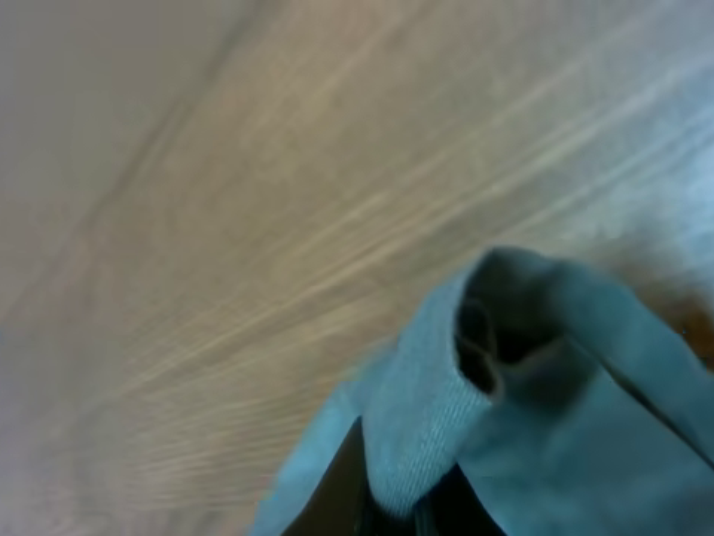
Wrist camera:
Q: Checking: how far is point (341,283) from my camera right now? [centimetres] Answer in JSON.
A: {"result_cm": 21.7}
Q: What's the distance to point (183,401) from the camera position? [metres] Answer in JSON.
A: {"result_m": 0.317}
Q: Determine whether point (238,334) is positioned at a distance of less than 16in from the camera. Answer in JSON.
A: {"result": true}
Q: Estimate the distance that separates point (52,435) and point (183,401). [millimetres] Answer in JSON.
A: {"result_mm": 285}
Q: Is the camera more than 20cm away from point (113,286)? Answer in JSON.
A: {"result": true}
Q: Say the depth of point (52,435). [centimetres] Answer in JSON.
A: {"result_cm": 50.7}
